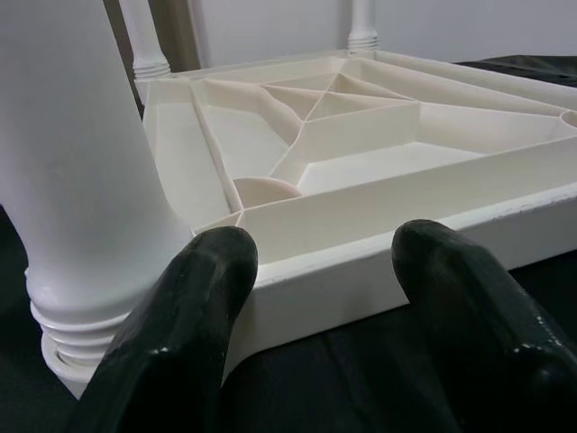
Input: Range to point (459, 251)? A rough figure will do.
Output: About 0.07 meters
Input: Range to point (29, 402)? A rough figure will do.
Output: About 0.12 meters
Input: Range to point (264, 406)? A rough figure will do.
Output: About 0.11 meters
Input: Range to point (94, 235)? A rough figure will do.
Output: About 0.09 meters
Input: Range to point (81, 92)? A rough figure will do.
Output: About 0.07 meters
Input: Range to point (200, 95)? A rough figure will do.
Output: About 0.43 meters
